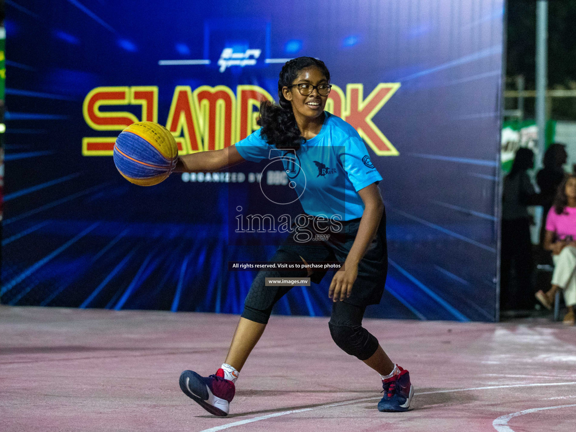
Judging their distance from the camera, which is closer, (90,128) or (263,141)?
(263,141)

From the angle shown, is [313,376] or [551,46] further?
[551,46]

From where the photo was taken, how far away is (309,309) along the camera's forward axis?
1008 centimetres

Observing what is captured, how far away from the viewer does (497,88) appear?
9.56 m

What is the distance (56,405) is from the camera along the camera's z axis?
4.93 metres

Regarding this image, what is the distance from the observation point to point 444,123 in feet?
31.9

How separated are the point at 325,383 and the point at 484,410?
1.31 m

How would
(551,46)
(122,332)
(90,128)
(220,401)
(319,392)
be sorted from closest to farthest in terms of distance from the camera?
(220,401) → (319,392) → (122,332) → (90,128) → (551,46)

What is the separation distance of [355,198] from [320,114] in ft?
1.75

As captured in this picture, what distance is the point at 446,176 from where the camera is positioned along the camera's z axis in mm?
9722

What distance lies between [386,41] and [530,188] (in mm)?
2947

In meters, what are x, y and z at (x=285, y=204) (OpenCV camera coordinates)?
(-0.03, -0.14, 9.97)

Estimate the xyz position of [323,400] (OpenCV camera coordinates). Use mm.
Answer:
(229, 1197, 5258)

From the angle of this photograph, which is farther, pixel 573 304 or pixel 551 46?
pixel 551 46

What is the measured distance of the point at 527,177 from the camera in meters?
11.0

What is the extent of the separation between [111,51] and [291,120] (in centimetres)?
634

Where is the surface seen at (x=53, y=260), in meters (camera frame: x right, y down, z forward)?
(-3.08, 0.58, 10.67)

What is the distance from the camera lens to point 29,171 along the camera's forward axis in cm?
1081

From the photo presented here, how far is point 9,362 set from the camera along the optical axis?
6555 millimetres

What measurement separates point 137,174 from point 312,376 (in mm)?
2248

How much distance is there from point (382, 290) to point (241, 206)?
5581 millimetres

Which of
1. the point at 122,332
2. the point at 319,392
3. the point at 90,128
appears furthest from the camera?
the point at 90,128

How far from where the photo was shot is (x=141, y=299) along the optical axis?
10.5m
